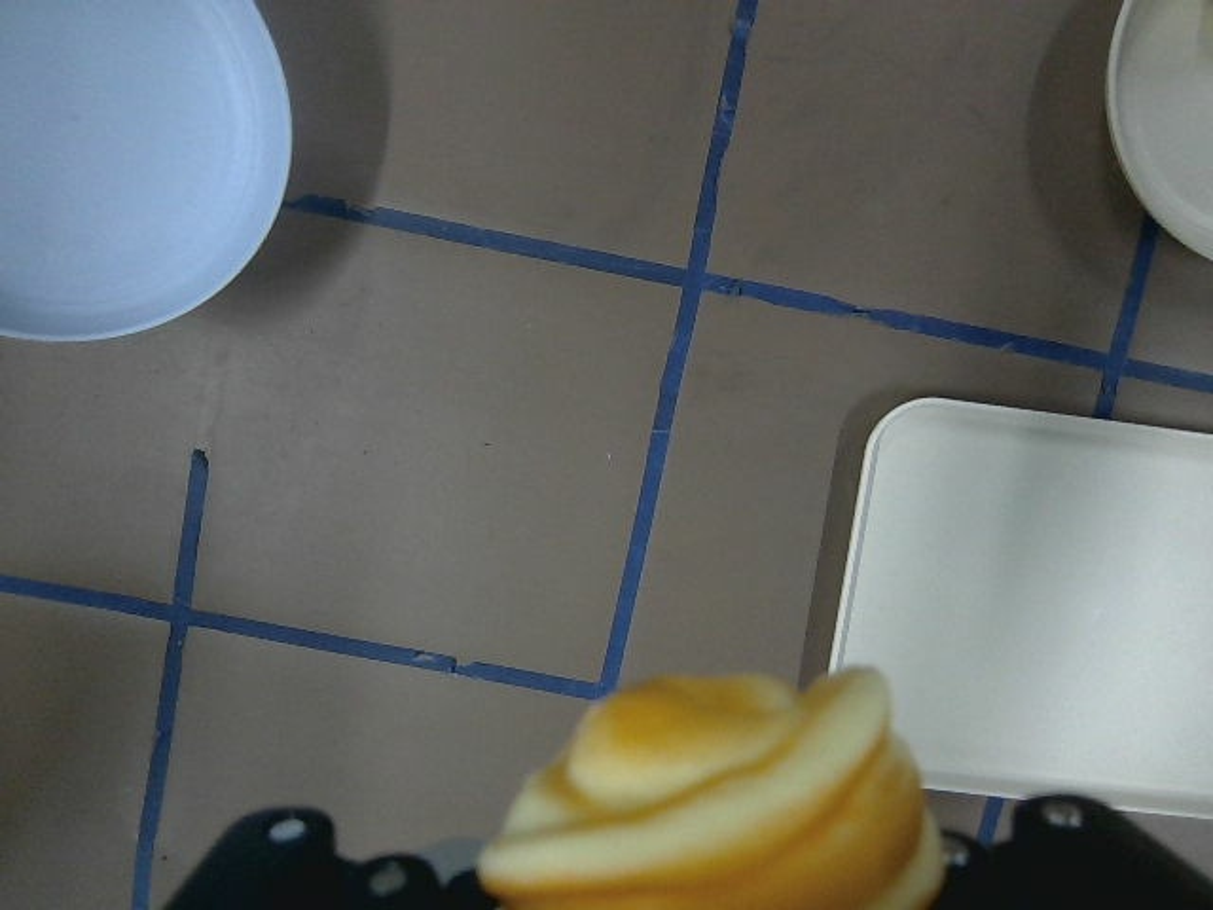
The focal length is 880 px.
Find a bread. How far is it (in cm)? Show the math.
Location: (730, 791)
Endpoints: (522, 789), (920, 789)
Apparent size = 920 - 522 = 398 px
Real size: about 5.8 cm
Distance = focal length * real size / apparent size = 880 * 5.8 / 398 = 12.8 cm
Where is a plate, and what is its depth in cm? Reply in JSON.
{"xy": [144, 109], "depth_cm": 45.7}
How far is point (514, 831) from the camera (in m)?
0.122
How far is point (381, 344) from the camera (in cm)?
47.7
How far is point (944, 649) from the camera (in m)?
0.500
